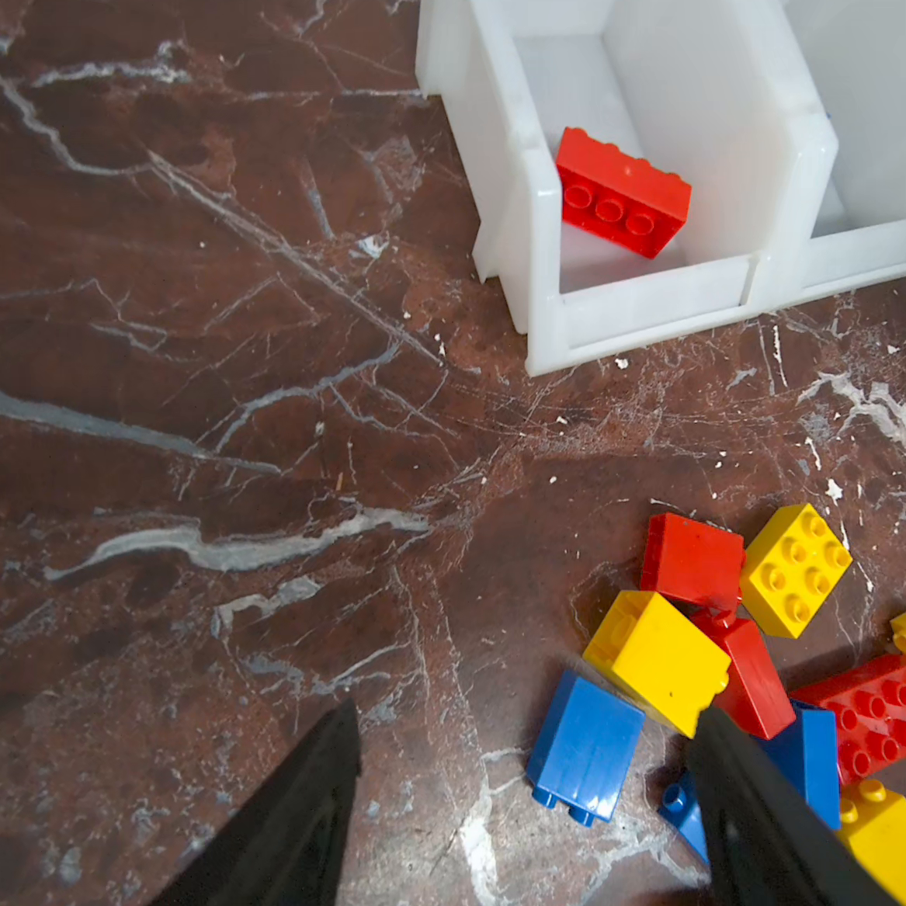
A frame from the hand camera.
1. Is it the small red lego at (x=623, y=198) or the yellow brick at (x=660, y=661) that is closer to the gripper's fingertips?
yellow brick
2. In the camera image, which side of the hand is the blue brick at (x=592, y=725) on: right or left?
right
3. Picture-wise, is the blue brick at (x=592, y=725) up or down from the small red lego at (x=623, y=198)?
down
